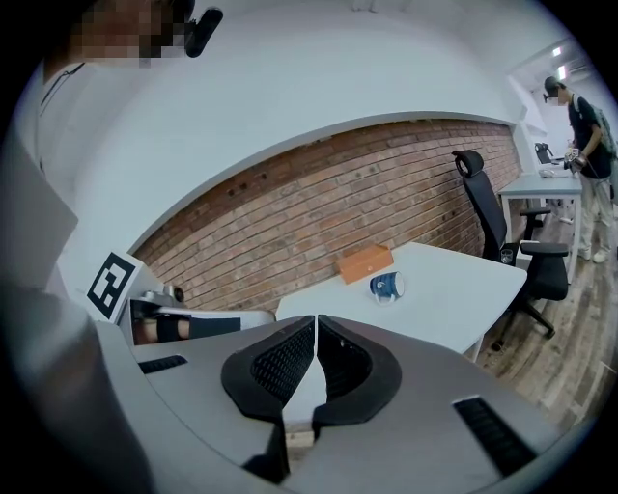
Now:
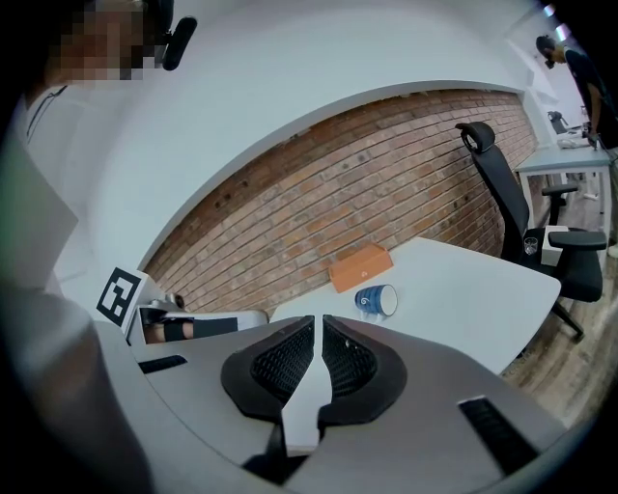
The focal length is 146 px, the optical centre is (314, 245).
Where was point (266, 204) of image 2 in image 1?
[283, 198]
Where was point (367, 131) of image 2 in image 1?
[379, 147]
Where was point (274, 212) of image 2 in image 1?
[290, 207]
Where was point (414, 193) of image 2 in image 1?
[412, 205]
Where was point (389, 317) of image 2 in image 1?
[399, 298]
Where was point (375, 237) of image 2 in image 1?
[376, 239]
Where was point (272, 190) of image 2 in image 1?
[291, 186]
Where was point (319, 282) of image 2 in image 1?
[324, 275]
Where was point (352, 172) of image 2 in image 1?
[363, 180]
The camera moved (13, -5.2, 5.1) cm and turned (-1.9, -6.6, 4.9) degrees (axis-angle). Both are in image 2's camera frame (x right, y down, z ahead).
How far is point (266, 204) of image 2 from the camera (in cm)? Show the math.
Same point in image 1: (283, 198)
Lens distortion: small
Without the rotation = (283, 198) rotated by (1.9, 6.6, -4.9) degrees = (296, 196)
Disparity in x = 296 - 266 = 30 px
Pixels from centre = 296 - 314 = -18 px
Depth = (focal length * move right - pixels from centre * move ahead) / disparity = (146 * 13 - (-18) * 5.1) / 30 = (1898 - (-91.8)) / 30 = 1989.8 / 30 = 66.3 cm
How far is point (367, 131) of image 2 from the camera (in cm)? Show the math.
Same point in image 1: (379, 147)
Lens distortion: too large to triangulate
Depth ~ 55.8 cm
